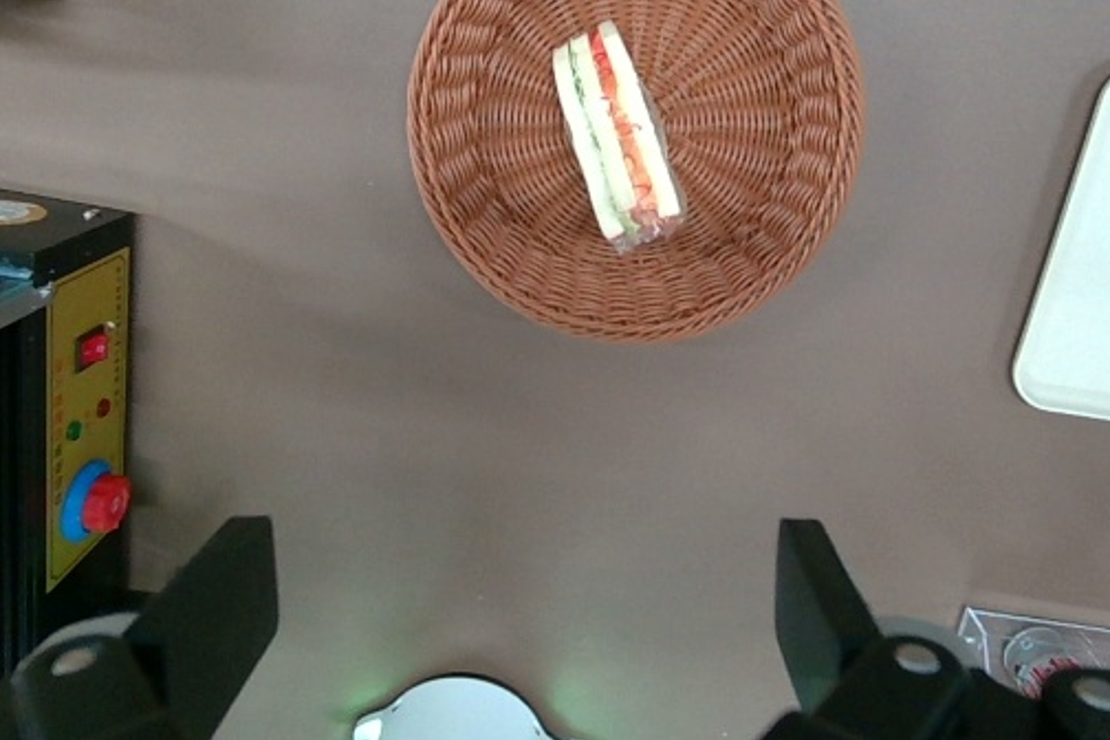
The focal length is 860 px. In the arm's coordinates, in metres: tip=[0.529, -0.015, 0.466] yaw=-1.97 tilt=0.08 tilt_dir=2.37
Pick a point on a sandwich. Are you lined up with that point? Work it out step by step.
Sandwich: at (617, 137)
Where the gripper would land: (594, 175)
Offset right in the image ≈ 0.017 m
Offset up in the image ≈ 0.037 m
Image right, in the arm's axes = (cos(yaw), sin(yaw)) = (cos(-1.97), sin(-1.97)) = (-0.389, -0.921)
Image up, in the arm's axes = (-sin(yaw), cos(yaw)) = (0.921, -0.389)
Move = offset right × image right + offset up × image up = 0.017 × (-0.389, -0.921) + 0.037 × (0.921, -0.389) = (0.027, -0.030) m
Target = tip + move = (0.529, -0.015) + (0.027, -0.030) = (0.556, -0.045) m
Length of the move = √(0.027² + (-0.030)²) = 0.040 m
Lined up (within 0.02 m)? 0.040 ≥ 0.02, so no
